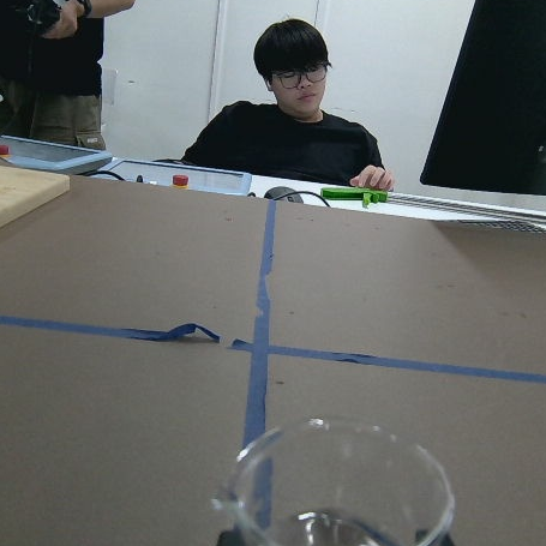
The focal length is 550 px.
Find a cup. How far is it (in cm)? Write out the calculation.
Pixel: (321, 483)
Opposite edges: (226, 483), (448, 483)
Size in the image = 448 − 226 = 222 px
True size ≈ 9.7 cm
Distance from the camera = focal length × true size ÷ size in the image = 550 × 9.7 ÷ 222 = 24.0 cm
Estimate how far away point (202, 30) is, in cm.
242.1
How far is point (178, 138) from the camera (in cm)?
256.3
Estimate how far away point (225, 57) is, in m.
2.456
